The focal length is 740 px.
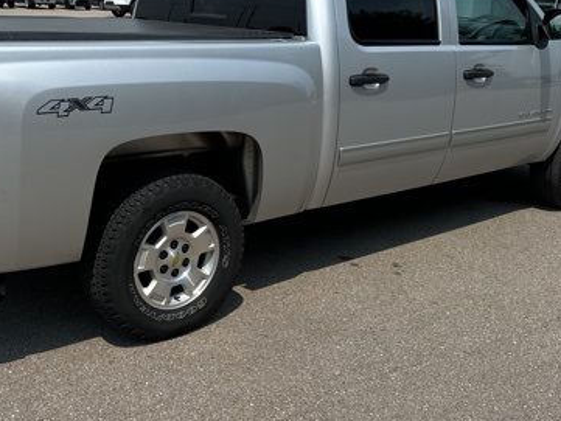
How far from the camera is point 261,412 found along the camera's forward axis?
2.93 metres

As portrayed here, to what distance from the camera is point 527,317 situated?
13.1ft

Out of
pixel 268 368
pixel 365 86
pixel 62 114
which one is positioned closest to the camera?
pixel 62 114

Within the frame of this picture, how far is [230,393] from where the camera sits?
9.98 feet

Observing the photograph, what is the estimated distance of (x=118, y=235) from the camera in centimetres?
309

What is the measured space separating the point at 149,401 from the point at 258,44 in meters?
1.67

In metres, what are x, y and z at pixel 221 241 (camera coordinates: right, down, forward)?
(-0.28, 0.15, 3.50)

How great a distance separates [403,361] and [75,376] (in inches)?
57.3

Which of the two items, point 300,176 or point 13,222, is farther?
point 300,176

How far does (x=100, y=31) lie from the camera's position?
3.37 meters

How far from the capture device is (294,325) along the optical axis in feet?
12.1

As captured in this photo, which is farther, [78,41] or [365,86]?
[365,86]

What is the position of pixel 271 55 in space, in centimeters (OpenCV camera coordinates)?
(-5, -73, 347)

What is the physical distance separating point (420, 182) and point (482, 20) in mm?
1109

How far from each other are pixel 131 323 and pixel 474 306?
187cm

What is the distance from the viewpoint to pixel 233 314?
3.77 metres

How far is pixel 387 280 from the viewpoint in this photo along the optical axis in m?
4.35

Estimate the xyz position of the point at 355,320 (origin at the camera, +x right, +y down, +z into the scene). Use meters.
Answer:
(0.37, 0.55, 3.79)

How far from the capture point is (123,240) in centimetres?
311

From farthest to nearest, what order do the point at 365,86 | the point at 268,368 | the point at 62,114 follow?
the point at 365,86
the point at 268,368
the point at 62,114

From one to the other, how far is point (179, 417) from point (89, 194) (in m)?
0.95

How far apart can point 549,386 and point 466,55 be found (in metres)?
2.06

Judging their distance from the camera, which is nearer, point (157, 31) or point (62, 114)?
point (62, 114)
